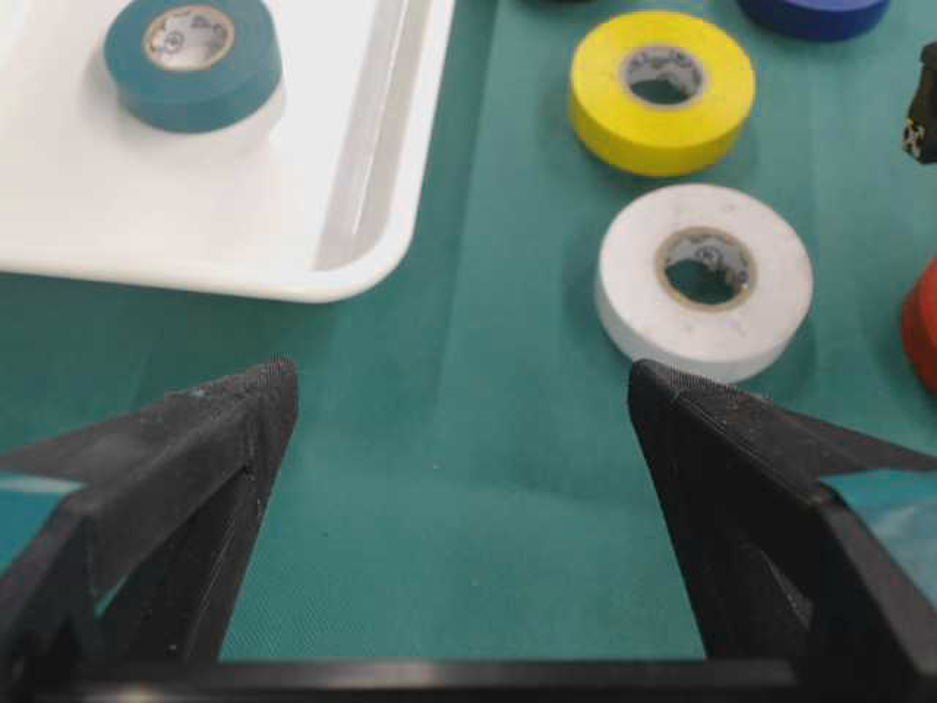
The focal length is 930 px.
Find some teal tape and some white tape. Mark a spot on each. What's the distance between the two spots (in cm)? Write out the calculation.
Teal tape: pixel (196, 66), depth ~ 38.2 cm
White tape: pixel (721, 227), depth ~ 34.9 cm
Gap in the image plane ~ 21.8 cm
Depth gap = 38.2 - 34.9 = 3.3 cm
Total distance = sqrt(gap in the image plane**2 + depth gap**2) = sqrt(21.8**2 + 3.3**2) = 22.0 cm
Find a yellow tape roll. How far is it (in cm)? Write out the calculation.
Position in the image: (646, 138)
Edge pixels: (571, 93), (754, 93)
Apparent span = 754 - 571 = 183 px
Physical span ~ 7.5 cm
Distance from the camera = focal length * physical span / apparent span = 930 * 7.5 / 183 = 38.1 cm
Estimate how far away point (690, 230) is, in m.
0.348
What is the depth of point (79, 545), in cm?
9.2
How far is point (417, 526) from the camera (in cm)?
31.5
